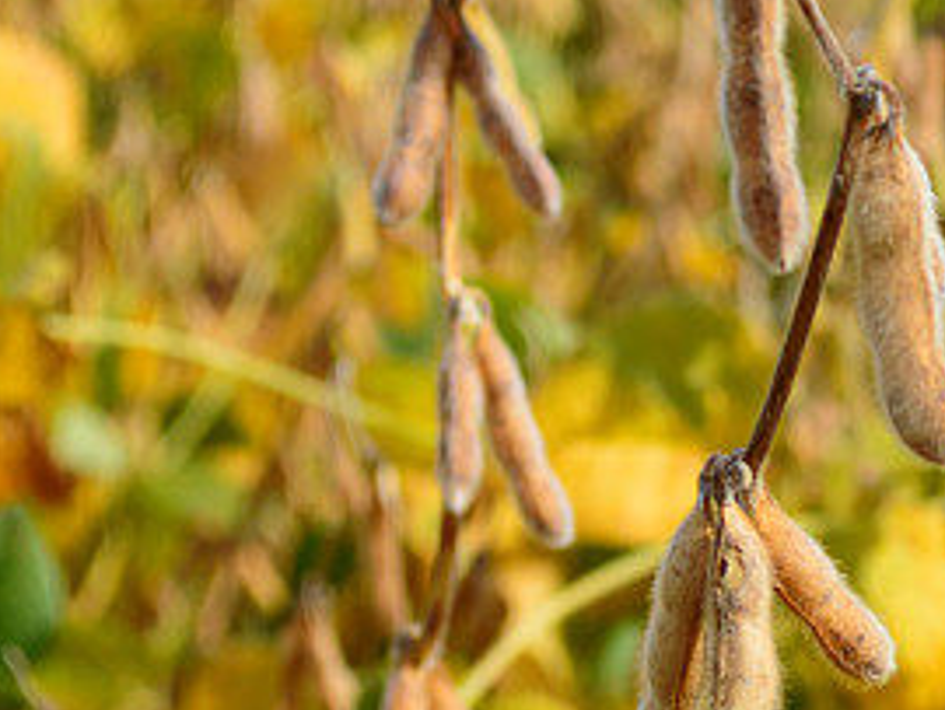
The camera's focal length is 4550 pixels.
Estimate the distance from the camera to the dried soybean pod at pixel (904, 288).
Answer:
0.594 m
